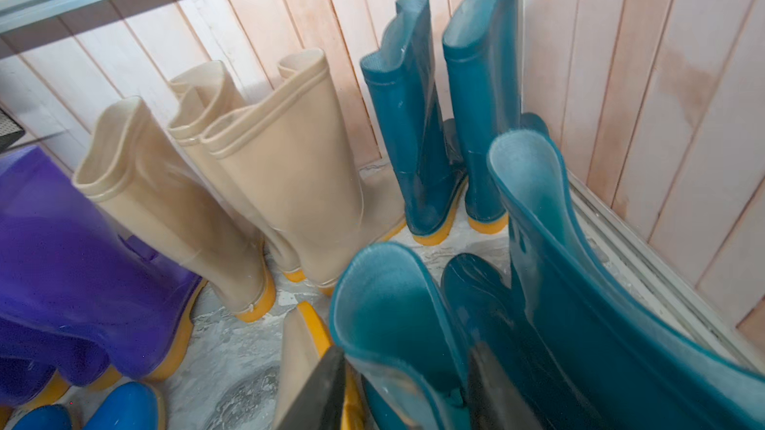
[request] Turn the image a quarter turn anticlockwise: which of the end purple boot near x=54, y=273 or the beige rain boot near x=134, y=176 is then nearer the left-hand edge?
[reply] the beige rain boot
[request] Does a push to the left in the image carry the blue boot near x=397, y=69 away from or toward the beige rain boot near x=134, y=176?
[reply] toward
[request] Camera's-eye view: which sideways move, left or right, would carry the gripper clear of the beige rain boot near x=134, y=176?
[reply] right
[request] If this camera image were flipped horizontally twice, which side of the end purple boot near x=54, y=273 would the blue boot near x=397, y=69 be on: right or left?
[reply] right
